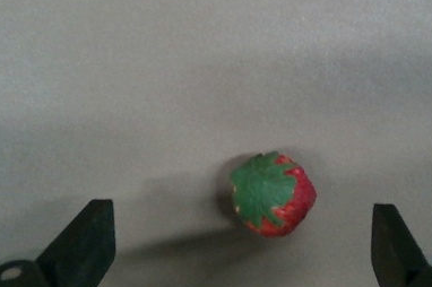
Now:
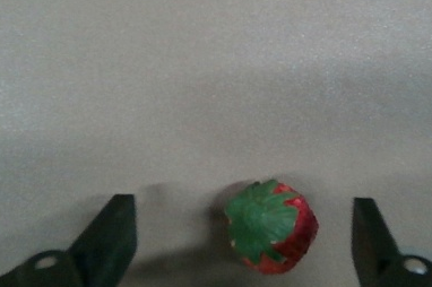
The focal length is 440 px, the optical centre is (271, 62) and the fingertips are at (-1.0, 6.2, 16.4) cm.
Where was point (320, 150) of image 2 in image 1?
[319, 126]
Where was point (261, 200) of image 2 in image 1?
[263, 170]
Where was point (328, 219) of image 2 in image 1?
[326, 189]
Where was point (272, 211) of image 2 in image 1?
[272, 180]
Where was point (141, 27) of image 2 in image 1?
[152, 10]
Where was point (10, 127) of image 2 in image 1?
[32, 103]
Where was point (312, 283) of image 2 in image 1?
[310, 246]
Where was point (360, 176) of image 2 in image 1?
[356, 150]
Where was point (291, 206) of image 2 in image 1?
[290, 175]
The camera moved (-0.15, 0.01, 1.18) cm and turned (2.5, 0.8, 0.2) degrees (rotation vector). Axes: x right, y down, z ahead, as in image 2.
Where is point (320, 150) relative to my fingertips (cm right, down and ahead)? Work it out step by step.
Same point in image 1: (319, 126)
Lens distortion: small
Corrected for the turn = (319, 126) rotated by (-2.5, -0.8, -0.2) degrees = (313, 145)
Parallax in x = 313 − 320 = -7 px, too small to triangulate
Depth ≈ 18.0 cm
Right of the camera = (x − centre x) × depth ÷ focal length = (320 − 271) × 18.0 ÷ 440 = 2.0 cm
Down from the camera = (y − centre y) × depth ÷ focal length = (150 − 62) × 18.0 ÷ 440 = 3.6 cm
From the fingertips = (right, down, depth) − fingertips = (2.0, 3.6, 18.0) − (-1.0, 6.2, 16.4) = (3.0, -2.6, 1.6) cm
Is that point where the fingertips would close? no
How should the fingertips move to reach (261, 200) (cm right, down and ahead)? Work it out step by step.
Same point in image 1: (263, 170)
Lens distortion: small
Corrected for the turn = (263, 170) rotated by (-2.5, -0.8, -0.2) degrees = (257, 191)
Parallax in y = 191 − 200 = -9 px, too small to triangulate
Depth ≈ 14.8 cm
Right of the camera = (x − centre x) × depth ÷ focal length = (261 − 271) × 14.8 ÷ 440 = -0.3 cm
Down from the camera = (y − centre y) × depth ÷ focal length = (200 − 62) × 14.8 ÷ 440 = 4.6 cm
From the fingertips = (right, down, depth) − fingertips = (-0.3, 4.6, 14.8) − (-1.0, 6.2, 16.4) = (0.7, -1.6, -1.6) cm
Is that point where the fingertips would close? maybe
